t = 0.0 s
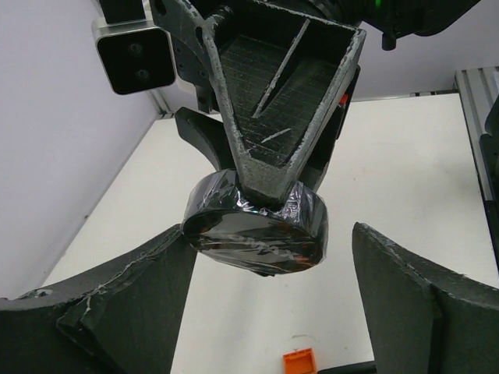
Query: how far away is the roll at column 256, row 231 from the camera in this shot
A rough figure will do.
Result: 12 cm
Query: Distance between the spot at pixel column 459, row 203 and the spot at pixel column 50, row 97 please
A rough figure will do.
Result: 72 cm
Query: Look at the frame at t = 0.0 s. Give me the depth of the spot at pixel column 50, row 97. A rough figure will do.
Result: 64 cm
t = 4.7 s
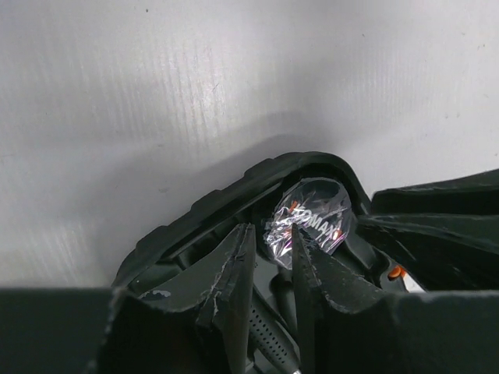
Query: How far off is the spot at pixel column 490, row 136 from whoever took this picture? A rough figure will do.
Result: 26 cm
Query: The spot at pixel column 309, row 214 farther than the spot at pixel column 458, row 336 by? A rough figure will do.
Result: 15 cm
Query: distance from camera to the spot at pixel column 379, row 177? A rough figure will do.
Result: 23 cm
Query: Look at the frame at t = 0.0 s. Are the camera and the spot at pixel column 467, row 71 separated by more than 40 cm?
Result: Yep
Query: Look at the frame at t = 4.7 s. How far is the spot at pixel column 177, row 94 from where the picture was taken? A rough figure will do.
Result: 17 cm
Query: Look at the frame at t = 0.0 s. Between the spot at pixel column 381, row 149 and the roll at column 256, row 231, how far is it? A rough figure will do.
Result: 52 cm
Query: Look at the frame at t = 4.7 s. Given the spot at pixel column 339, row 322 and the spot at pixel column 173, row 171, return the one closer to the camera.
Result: The spot at pixel column 339, row 322
